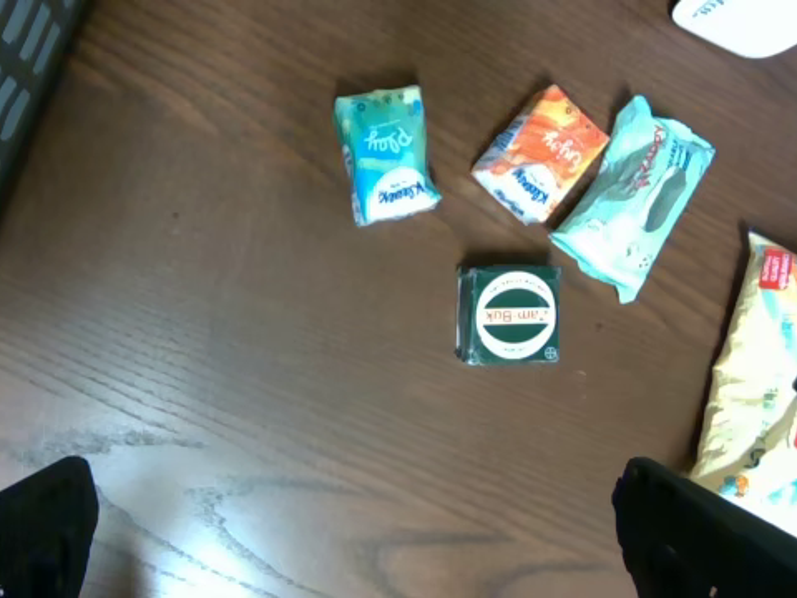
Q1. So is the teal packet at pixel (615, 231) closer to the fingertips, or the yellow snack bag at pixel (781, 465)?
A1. the teal packet

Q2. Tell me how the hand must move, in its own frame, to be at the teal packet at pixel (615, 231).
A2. 6.6 inches right, 1.5 inches down, 10.0 inches forward

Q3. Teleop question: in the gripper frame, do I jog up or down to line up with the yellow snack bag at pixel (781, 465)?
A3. down

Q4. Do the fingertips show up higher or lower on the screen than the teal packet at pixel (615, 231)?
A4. lower

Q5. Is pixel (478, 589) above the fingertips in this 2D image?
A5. no

